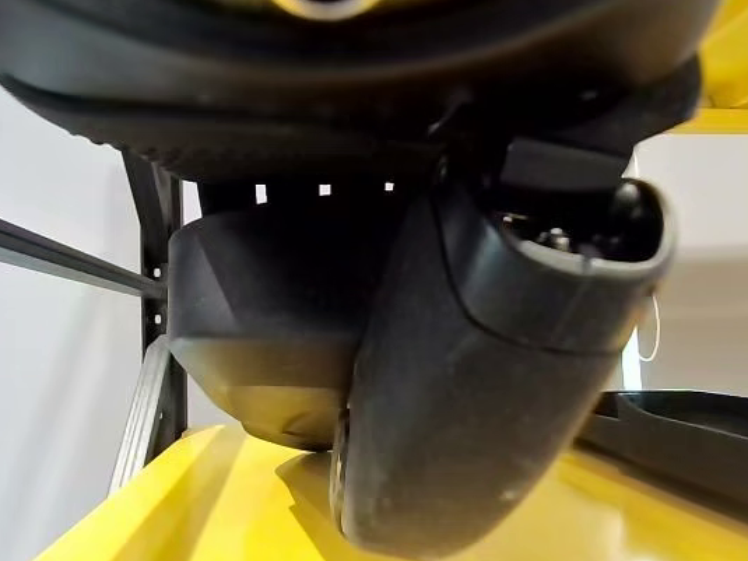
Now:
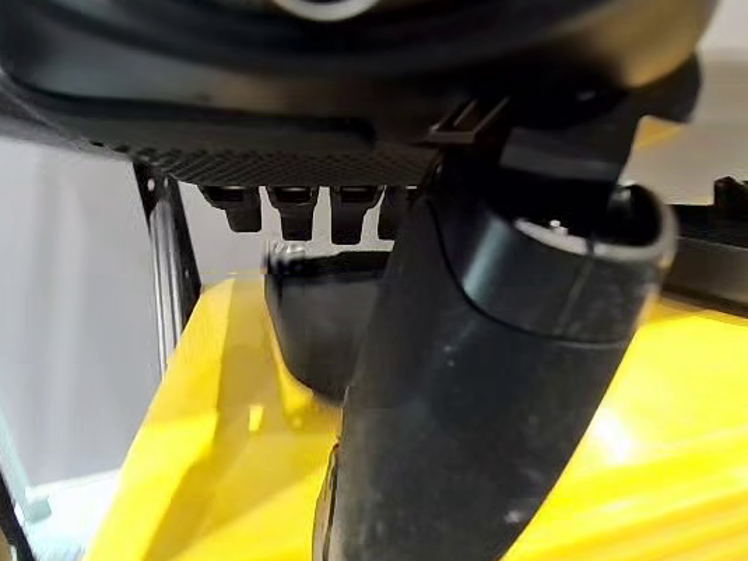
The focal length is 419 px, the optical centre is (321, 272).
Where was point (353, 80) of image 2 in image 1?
on the gripper
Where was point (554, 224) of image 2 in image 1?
on the gripper
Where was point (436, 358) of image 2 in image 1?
on the gripper
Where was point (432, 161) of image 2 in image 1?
on the gripper
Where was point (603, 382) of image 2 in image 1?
on the gripper
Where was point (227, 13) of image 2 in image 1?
on the gripper
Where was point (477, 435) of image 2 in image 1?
on the gripper
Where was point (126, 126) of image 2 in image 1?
on the gripper
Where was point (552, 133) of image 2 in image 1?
on the gripper
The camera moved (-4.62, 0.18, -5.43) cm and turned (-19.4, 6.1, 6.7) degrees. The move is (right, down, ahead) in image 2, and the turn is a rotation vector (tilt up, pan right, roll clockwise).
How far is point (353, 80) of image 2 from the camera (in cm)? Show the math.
In image 1: it moves with the camera, so can't triangulate
Depth ~ 5.3 cm
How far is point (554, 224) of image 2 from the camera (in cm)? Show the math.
In image 1: it moves with the camera, so can't triangulate
Depth ~ 5.6 cm
